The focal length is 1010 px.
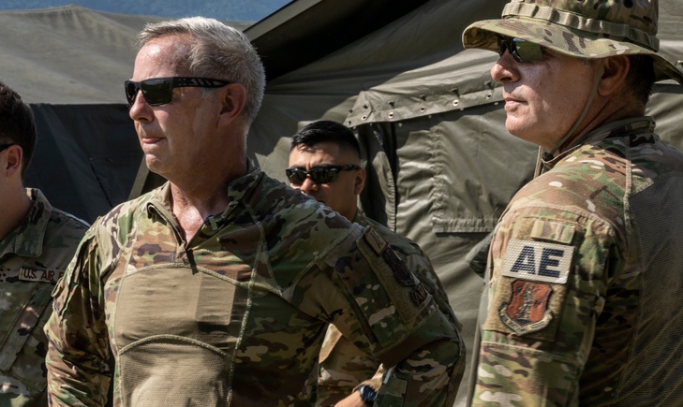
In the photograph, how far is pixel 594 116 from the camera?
6.91 feet

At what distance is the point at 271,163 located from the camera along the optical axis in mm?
6438

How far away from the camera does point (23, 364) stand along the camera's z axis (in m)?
3.07

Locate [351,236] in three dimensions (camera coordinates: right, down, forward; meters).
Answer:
(0.02, 0.08, 2.40)

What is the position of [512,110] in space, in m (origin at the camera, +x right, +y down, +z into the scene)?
(0.36, -0.19, 2.14)

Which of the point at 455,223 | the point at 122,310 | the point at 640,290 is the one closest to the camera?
the point at 640,290

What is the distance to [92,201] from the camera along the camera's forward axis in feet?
33.9

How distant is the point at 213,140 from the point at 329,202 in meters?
1.84

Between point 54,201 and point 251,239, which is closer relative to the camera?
point 251,239

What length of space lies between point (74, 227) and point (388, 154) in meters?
3.06

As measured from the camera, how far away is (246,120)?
2.55 meters

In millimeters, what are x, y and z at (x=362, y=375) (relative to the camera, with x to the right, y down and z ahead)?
(76, 637, 3766)

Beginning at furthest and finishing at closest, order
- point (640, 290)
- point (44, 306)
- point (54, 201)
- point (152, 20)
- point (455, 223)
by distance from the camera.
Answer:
point (152, 20) → point (54, 201) → point (455, 223) → point (44, 306) → point (640, 290)

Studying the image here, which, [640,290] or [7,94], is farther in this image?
[7,94]

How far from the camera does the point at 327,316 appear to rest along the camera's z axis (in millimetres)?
2378

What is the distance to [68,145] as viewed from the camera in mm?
10363

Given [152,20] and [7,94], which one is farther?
[152,20]

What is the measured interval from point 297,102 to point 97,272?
3898 mm

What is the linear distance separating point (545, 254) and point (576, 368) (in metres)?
0.21

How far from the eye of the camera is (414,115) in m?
5.95

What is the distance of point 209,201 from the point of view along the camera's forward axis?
2478 mm

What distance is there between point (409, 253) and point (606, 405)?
1.97 metres

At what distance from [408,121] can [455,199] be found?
1.79ft
